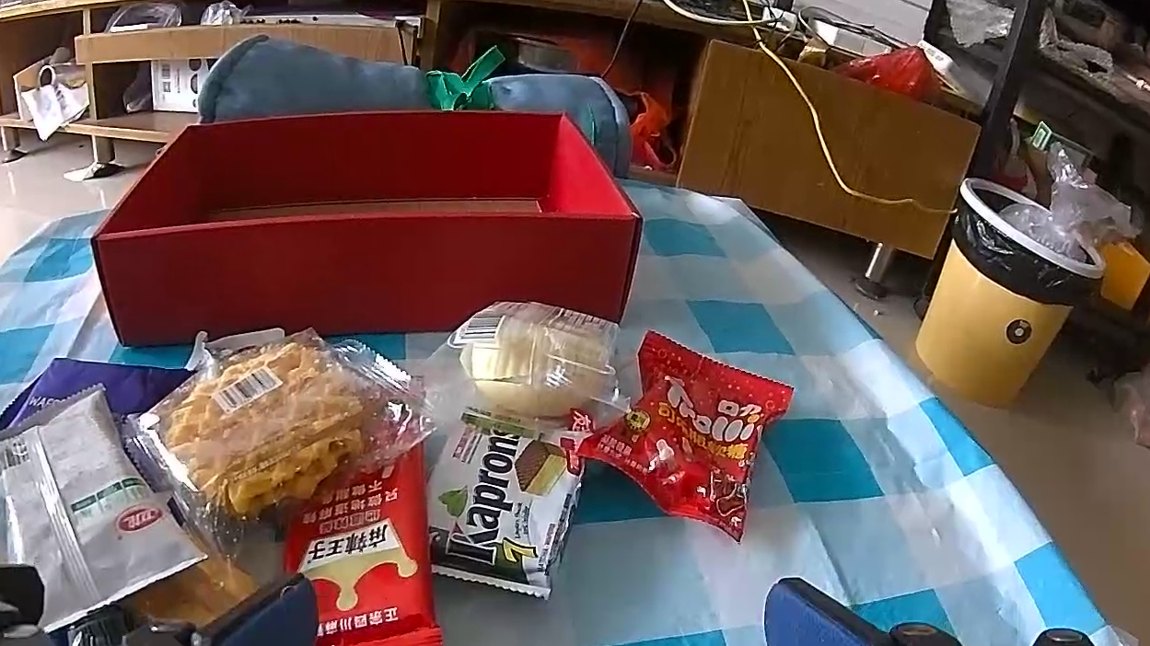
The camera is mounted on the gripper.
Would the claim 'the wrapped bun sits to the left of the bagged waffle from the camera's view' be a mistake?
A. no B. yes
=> B
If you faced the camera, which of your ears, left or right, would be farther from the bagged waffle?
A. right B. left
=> B
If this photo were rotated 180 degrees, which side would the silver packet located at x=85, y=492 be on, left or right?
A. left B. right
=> B
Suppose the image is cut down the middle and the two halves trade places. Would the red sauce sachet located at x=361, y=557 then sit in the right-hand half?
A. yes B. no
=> A
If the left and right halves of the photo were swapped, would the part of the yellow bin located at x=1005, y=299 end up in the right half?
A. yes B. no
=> B
